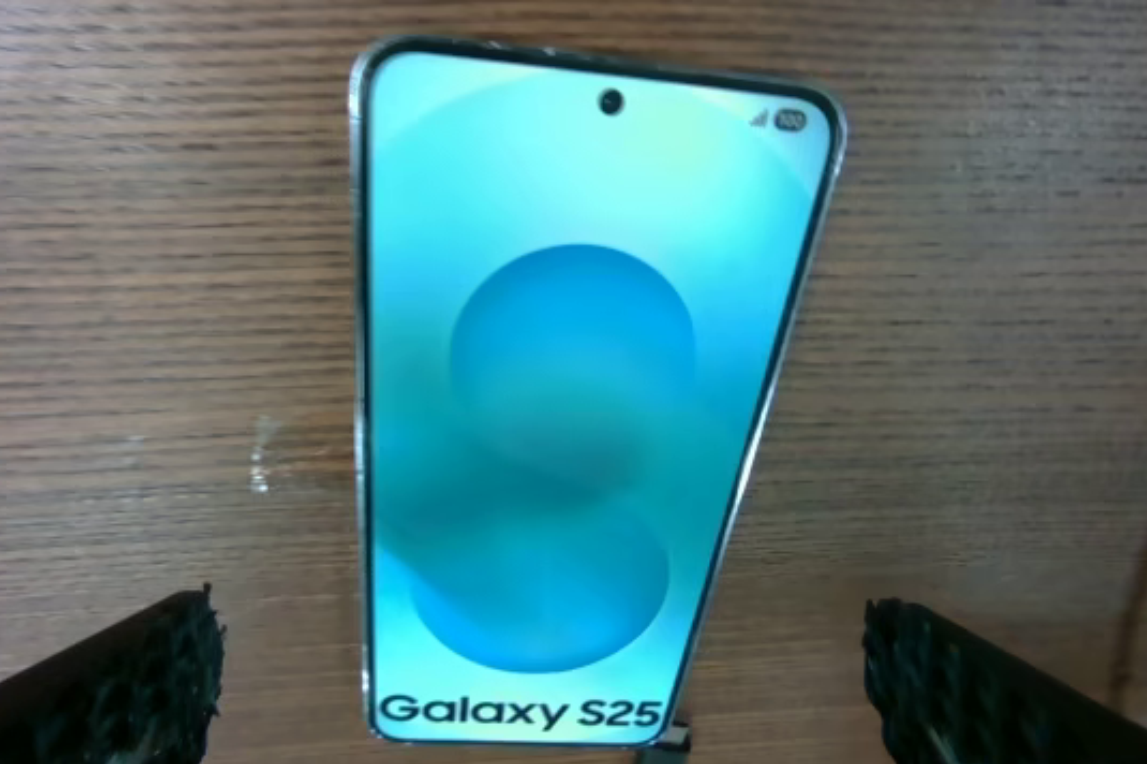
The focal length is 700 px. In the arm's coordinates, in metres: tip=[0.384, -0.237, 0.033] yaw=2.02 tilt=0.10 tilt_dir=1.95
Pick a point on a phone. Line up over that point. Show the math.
Phone: at (590, 189)
Spot straight below the gripper: (532, 489)
Offset right in the image ≈ 0.009 m
Offset up in the image ≈ 0.053 m
Image right, in the arm's axes = (cos(yaw), sin(yaw)) = (cos(2.02), sin(2.02)) = (-0.434, 0.901)
Image up, in the arm's axes = (-sin(yaw), cos(yaw)) = (-0.901, -0.434)
Move = offset right × image right + offset up × image up = 0.009 × (-0.434, 0.901) + 0.053 × (-0.901, -0.434) = (-0.052, -0.015) m
Goal = tip + move = (0.384, -0.237) + (-0.052, -0.015) = (0.332, -0.252) m
Distance to move = √((-0.052)² + (-0.015)²) = 0.054 m
Lined up already (within 0.02 m)? 0.054 ≥ 0.02, so no
